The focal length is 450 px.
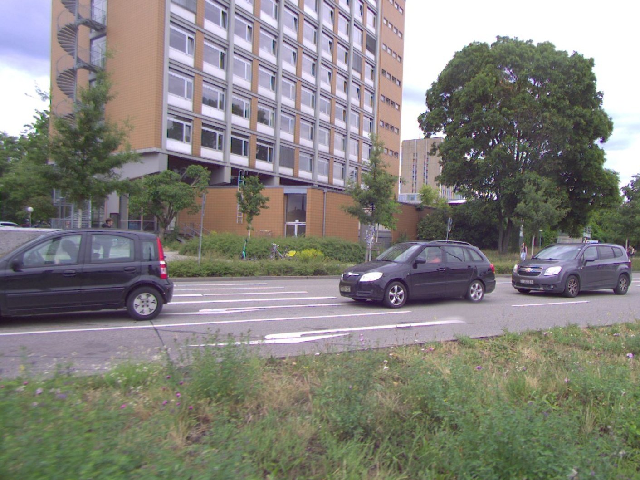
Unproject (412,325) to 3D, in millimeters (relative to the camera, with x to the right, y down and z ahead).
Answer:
(1482, 1312, 7097)

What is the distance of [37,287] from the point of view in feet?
23.1

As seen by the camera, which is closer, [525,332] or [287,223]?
[525,332]

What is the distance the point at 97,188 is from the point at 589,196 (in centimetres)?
3866

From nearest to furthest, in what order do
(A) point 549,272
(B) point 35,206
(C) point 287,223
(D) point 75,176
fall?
(A) point 549,272
(D) point 75,176
(C) point 287,223
(B) point 35,206

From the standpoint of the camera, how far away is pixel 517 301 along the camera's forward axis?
1055 cm

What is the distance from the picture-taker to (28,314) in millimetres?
7751

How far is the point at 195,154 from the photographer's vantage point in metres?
39.5

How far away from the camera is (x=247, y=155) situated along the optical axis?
44887 millimetres

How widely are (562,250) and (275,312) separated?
36.9 ft

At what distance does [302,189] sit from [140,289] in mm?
26728

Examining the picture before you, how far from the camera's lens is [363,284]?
9694mm

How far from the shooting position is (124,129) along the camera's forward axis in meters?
16.3

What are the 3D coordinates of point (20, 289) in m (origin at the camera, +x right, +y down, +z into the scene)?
(-4.50, 0.72, 6.99)

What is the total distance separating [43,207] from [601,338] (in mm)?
52656

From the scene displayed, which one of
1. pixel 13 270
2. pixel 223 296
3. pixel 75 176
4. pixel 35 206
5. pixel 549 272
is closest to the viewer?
pixel 13 270

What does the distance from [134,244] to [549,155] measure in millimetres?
33490

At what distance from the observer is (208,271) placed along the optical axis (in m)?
17.1

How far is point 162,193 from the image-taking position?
33.3m

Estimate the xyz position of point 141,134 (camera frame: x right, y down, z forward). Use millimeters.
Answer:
(-14361, -8138, 36992)

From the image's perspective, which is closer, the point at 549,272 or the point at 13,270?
the point at 13,270

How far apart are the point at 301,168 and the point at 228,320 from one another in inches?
1787

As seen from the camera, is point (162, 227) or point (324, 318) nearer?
point (324, 318)
